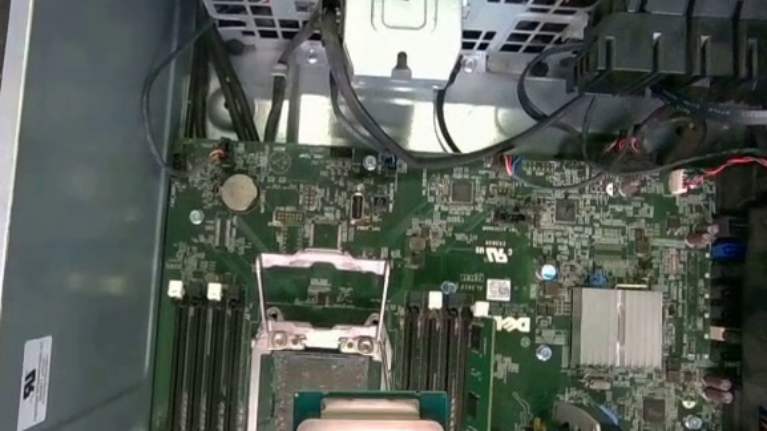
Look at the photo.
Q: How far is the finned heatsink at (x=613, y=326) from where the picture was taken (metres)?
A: 0.276 metres
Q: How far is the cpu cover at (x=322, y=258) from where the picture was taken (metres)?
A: 0.244 metres
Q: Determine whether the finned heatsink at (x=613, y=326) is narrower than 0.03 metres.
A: no
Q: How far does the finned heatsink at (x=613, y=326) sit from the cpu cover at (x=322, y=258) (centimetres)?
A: 16.0 centimetres
